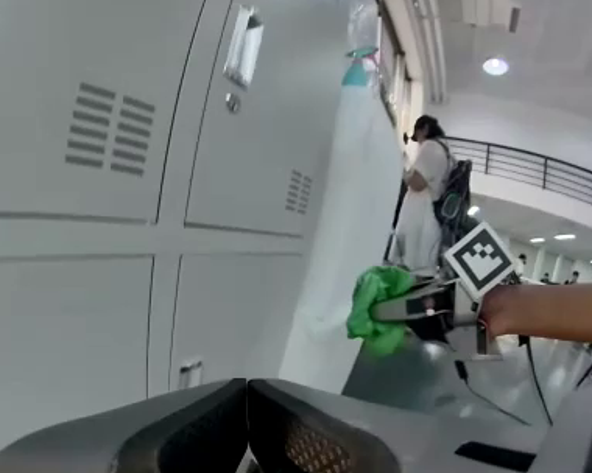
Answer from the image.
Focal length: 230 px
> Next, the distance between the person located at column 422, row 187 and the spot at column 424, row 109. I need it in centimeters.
~487.4cm
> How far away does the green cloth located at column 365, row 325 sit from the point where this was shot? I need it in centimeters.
~32.2cm
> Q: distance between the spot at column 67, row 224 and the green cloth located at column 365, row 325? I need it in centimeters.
~36.2cm
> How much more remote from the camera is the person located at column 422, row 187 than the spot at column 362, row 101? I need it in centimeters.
~103.4cm
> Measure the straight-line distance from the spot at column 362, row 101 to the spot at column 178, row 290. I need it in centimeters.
~50.6cm
